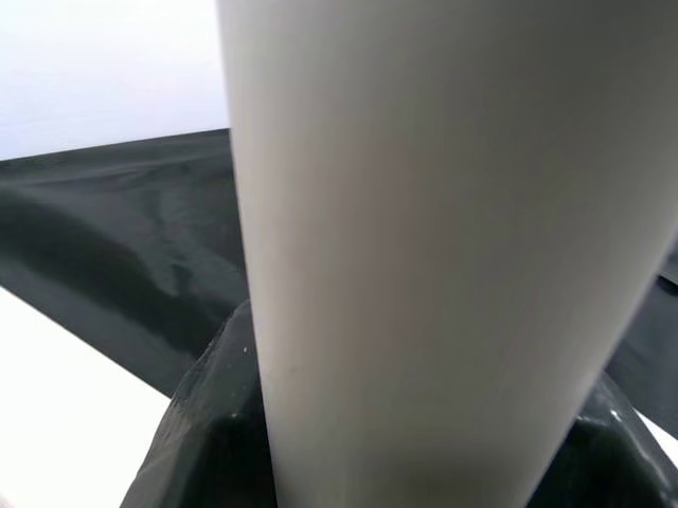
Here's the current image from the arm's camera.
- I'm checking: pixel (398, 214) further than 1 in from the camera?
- yes
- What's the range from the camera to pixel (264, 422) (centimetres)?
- 5.8 cm
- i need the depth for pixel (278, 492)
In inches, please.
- 2.5 in
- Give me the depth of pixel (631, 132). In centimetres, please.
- 4.2 cm
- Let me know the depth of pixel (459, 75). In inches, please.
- 1.6 in
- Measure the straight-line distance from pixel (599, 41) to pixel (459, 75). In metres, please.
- 0.013 m
